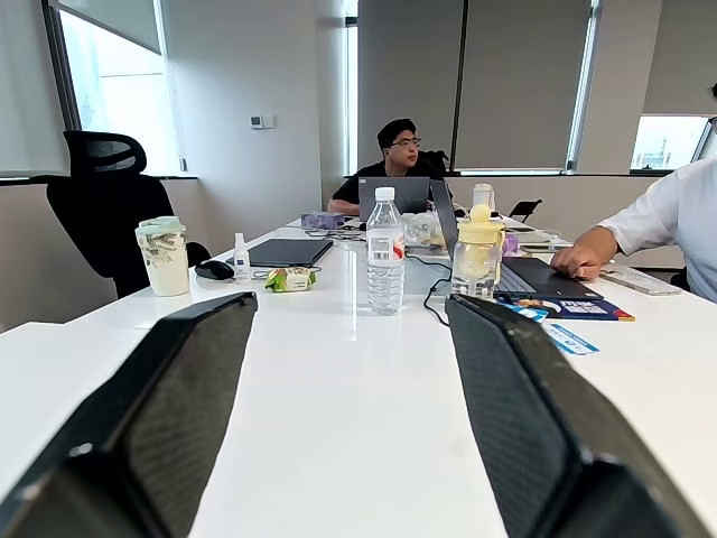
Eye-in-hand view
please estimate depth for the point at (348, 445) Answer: 32.7 centimetres
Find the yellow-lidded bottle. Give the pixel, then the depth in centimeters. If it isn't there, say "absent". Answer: (476, 257), 62.0 centimetres
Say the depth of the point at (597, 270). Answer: 79.1 centimetres
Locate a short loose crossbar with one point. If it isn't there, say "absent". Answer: absent
